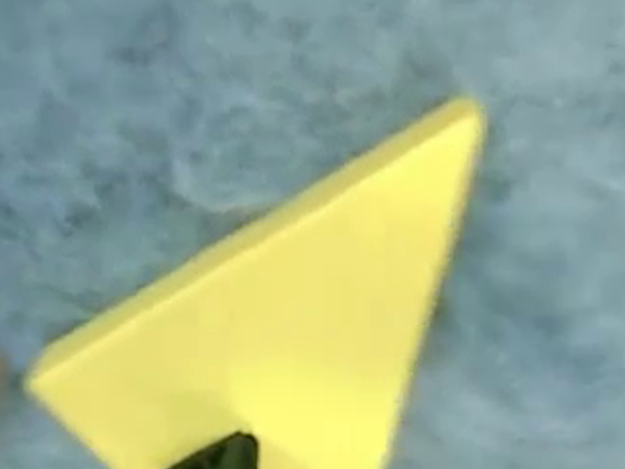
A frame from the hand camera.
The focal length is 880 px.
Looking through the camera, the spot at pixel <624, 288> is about 11.6 centimetres away.
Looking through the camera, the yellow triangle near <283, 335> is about 10.9 centimetres away.
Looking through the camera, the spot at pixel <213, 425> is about 11.6 centimetres away.
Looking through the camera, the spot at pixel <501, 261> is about 11.4 centimetres away.
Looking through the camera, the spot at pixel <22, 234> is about 11.3 centimetres away.
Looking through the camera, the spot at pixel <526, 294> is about 11.7 centimetres away.
